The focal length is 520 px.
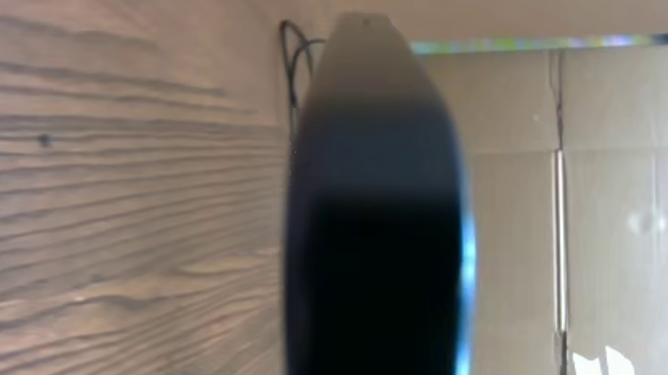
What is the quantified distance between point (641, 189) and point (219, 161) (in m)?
0.989

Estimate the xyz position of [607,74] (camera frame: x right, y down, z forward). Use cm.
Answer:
(57.2, -23.5, 107.2)

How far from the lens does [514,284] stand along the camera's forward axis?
3.527 ft

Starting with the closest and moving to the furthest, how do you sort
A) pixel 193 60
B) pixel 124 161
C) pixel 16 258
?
1. pixel 16 258
2. pixel 124 161
3. pixel 193 60

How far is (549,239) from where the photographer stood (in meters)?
1.069

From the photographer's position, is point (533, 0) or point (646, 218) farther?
point (646, 218)

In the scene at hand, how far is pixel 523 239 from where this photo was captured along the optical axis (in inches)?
42.40

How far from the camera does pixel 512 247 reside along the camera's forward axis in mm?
1080

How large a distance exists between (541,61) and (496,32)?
0.131 m

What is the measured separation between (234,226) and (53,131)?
0.196m

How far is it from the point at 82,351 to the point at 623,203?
1.098 m

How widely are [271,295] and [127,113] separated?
0.859 ft

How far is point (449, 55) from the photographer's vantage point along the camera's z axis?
44.25 inches

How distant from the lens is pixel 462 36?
3.483 ft

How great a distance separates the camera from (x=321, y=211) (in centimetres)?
4.6

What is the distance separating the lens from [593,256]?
105.4cm

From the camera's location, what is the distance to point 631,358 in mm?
1033

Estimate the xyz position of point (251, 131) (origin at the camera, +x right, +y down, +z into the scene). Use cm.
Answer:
(-6.8, -4.6, 44.4)

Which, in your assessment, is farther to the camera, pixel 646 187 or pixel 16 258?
pixel 646 187

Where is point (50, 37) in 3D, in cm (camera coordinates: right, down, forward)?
(-10.4, -5.5, 20.2)

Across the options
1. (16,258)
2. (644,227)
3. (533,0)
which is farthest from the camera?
(644,227)

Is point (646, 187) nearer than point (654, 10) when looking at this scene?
No

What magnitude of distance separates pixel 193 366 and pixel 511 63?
3.246ft
